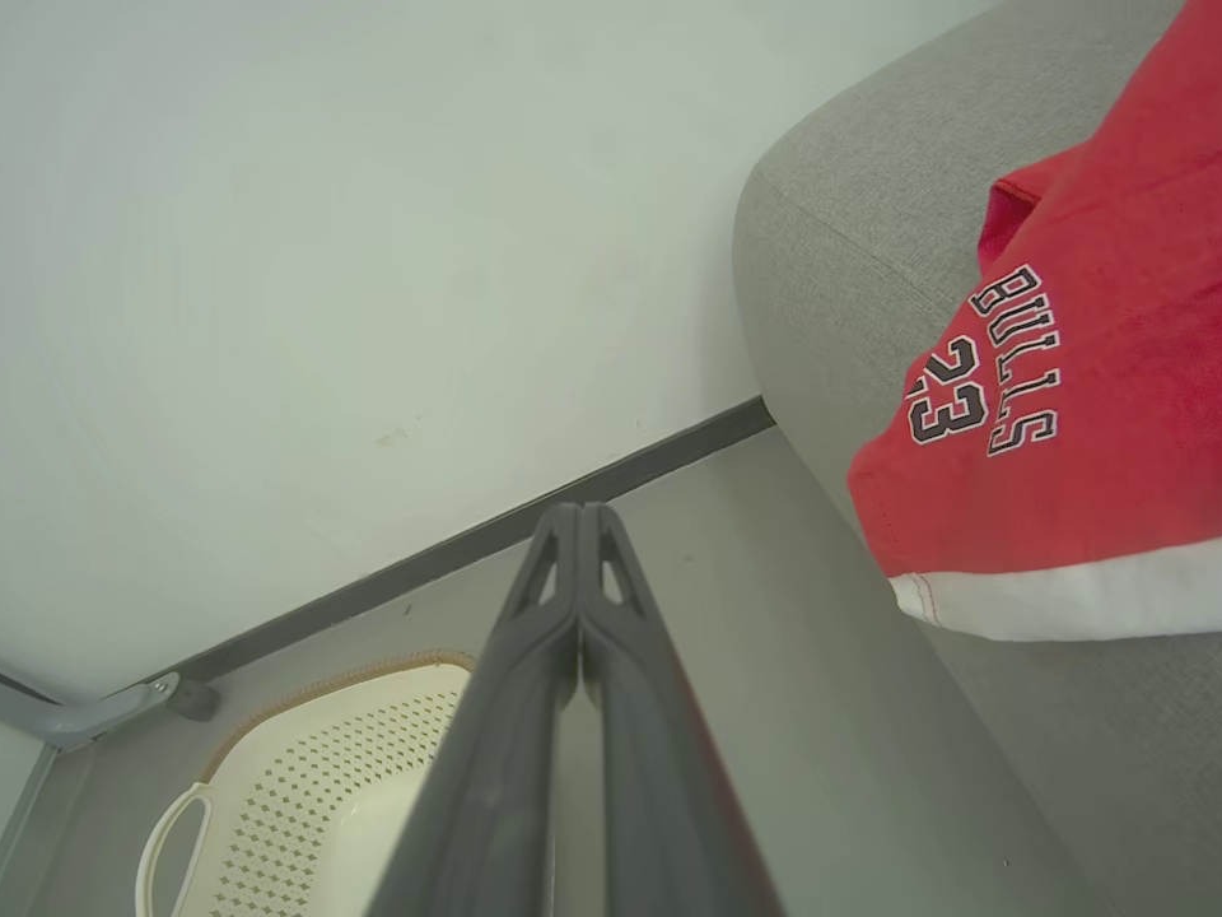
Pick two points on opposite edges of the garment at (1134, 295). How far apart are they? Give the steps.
Physical size ≈ 16.4 cm
Edges: (1134, 74), (1134, 634)
Size in the image = 634 − 74 = 560 px
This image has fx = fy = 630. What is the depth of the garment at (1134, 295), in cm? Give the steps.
Depth = focal length × physical size / size in the image = 630 × 16.4 / 560 = 18.4 cm
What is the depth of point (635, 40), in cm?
47.0
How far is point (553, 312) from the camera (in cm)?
61.2
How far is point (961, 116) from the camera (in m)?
0.318
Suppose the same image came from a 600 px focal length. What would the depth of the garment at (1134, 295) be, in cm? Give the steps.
Depth = focal length × physical size / size in the image = 600 × 16.4 / 560 = 17.6 cm
